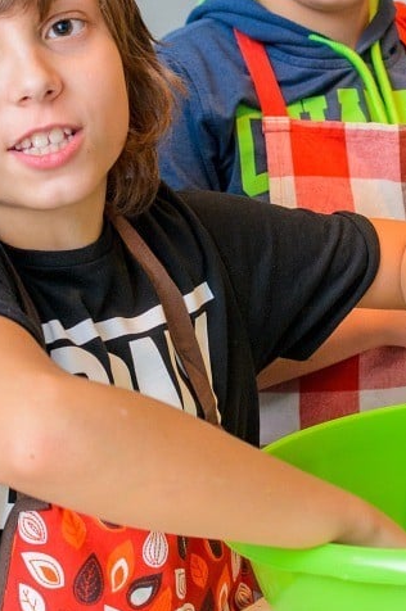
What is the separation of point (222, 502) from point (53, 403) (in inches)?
4.1

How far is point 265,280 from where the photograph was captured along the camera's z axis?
1.02m

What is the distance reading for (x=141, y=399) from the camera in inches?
27.5

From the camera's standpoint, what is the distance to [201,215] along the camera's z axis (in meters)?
1.02

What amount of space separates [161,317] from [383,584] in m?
0.32

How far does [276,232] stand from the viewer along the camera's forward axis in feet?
3.39

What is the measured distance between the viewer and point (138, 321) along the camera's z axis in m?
0.93

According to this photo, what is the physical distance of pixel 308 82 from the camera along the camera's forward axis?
4.08 feet

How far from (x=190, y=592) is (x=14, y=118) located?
0.31 meters

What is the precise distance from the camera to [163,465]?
2.27 ft

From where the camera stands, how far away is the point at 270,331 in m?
1.04

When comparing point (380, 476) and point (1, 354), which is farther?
point (380, 476)

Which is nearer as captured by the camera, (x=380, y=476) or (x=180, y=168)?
(x=380, y=476)

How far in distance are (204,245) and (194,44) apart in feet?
1.02

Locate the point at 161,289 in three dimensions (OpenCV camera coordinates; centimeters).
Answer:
(-3, -1, 94)

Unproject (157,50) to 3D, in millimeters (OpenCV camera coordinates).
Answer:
(-38, -211, 1152)

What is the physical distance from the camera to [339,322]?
1.09 metres

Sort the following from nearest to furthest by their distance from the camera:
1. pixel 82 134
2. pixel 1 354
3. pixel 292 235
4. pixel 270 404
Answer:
pixel 1 354 → pixel 82 134 → pixel 292 235 → pixel 270 404

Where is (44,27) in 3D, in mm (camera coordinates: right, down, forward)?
(-95, -167, 837)

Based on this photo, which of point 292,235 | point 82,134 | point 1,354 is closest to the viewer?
point 1,354

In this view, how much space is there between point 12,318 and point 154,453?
4.0 inches

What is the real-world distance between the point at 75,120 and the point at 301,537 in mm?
282

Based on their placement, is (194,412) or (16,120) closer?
(16,120)
